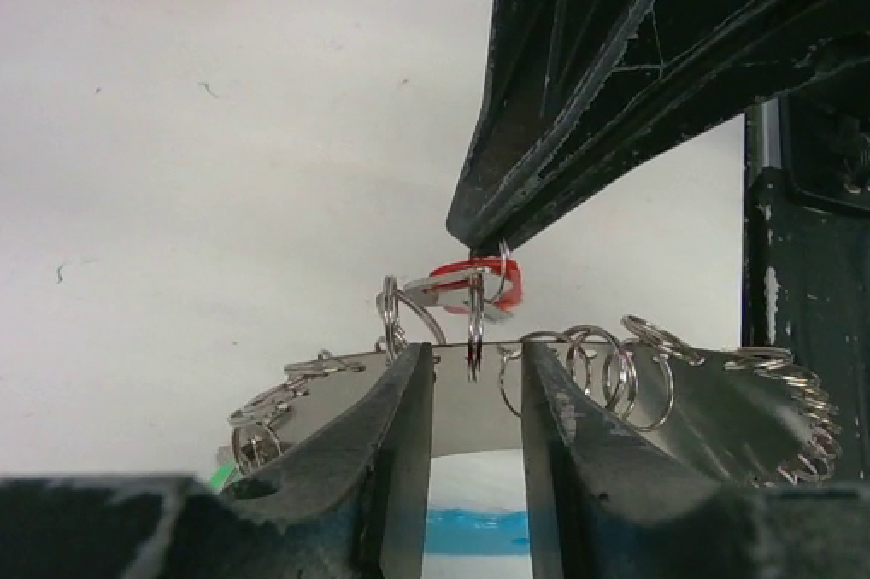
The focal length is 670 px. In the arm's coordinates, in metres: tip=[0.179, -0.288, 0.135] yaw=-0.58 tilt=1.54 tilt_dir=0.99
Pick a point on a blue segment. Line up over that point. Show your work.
Blue segment: pixel (453, 530)
Spot straight below the gripper: (470, 393)
Offset right in the image ~ 0.000 m
Offset up in the image ~ -0.004 m
Image right, in the arm's axes = (cos(yaw), sin(yaw)) = (cos(-0.58), sin(-0.58)) = (0.836, -0.548)
Image up, in the arm's axes = (-sin(yaw), cos(yaw)) = (0.548, 0.836)
Move = offset right * image right + offset up * image up = 0.000 * (0.836, -0.548) + (-0.004) * (0.548, 0.836) = (-0.002, -0.003) m
New position = tip + move = (0.179, -0.288) + (-0.002, -0.003) = (0.177, -0.291) m
Length of the move = sqrt((-0.002)**2 + (-0.003)**2) = 0.004 m
Lined up already (within 0.02 m)? 0.004 < 0.02, so yes
